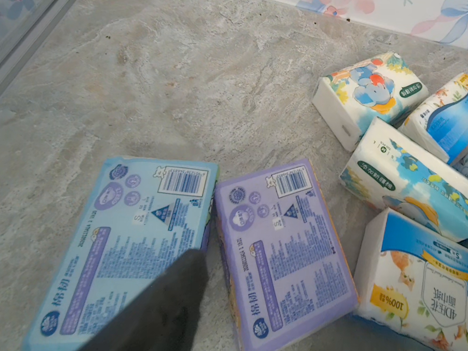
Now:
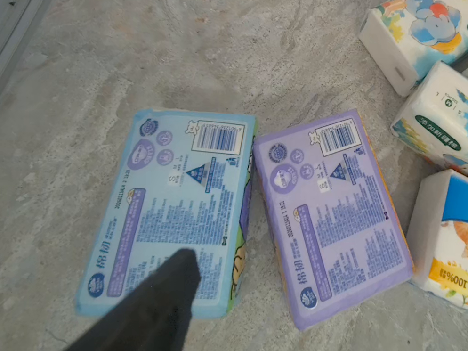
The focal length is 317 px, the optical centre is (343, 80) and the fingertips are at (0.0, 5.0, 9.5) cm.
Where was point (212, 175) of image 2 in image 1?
[175, 215]
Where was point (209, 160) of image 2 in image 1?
[173, 201]
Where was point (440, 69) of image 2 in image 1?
[376, 123]
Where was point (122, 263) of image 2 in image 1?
[80, 299]
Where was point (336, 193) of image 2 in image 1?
[289, 231]
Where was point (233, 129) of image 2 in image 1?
[197, 174]
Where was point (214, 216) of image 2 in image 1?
[175, 252]
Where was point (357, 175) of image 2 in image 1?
[308, 214]
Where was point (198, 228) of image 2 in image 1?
[159, 263]
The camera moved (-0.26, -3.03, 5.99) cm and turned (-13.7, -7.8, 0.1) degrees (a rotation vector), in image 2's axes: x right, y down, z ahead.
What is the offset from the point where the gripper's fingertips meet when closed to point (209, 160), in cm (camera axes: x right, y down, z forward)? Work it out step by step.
Same point in image 1: (173, 201)
Lens distortion: small, but non-square pixels can throw off triangulation
Estimated depth ≈ 24.8 cm
Right of the camera ≈ -10.5 cm
Down from the camera ≈ 5.8 cm
From the fingertips = (right, down, depth) - fingertips = (-10.5, 5.8, 24.8) - (0.0, 5.0, 9.5) = (-10.5, 0.8, 15.3) cm
Between the fingers? no
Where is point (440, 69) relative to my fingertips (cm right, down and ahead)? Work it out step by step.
Same point in image 1: (376, 123)
Lens distortion: small, but non-square pixels can throw off triangulation
Estimated depth ≈ 28.3 cm
Right of the camera = (x - centre x) × depth / focal length = (440 - 343) × 28.3 / 317 = 8.7 cm
Down from the camera = (y - centre y) × depth / focal length = (69 - 80) × 28.3 / 317 = -1.0 cm
From the fingertips = (right, down, depth) - fingertips = (8.7, -1.0, 28.3) - (0.0, 5.0, 9.5) = (8.7, -6.0, 18.8) cm
Between the fingers? no
